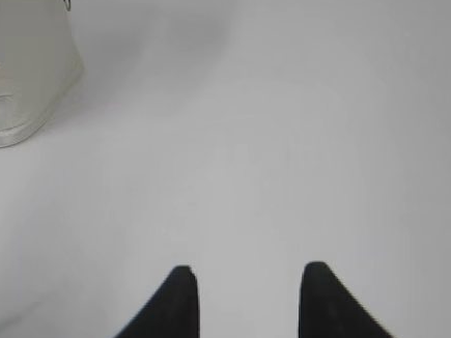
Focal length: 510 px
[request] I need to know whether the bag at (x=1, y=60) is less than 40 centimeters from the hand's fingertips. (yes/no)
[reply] Yes
